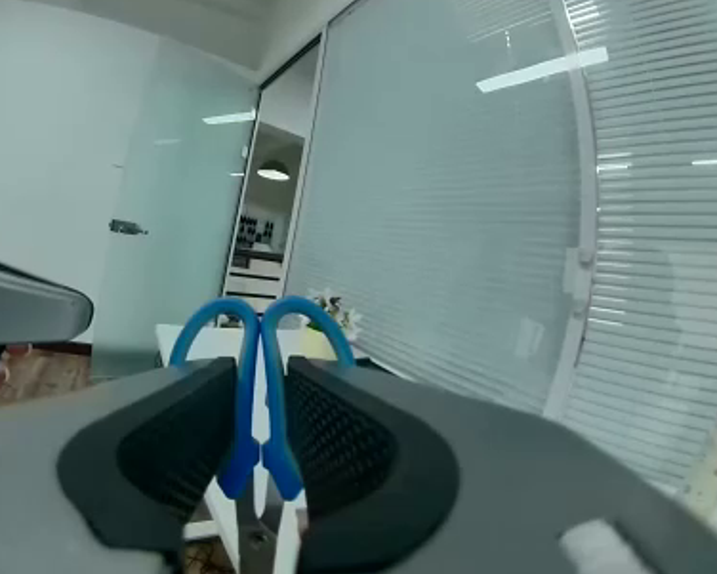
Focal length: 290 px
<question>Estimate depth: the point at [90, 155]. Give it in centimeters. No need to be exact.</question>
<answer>119</answer>
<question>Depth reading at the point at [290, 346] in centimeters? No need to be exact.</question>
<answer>92</answer>
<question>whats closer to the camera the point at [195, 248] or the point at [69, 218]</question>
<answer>point at [69, 218]</answer>
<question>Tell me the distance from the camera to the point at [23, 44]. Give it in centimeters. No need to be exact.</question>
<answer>60</answer>
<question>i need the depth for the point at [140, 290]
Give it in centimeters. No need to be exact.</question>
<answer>164</answer>
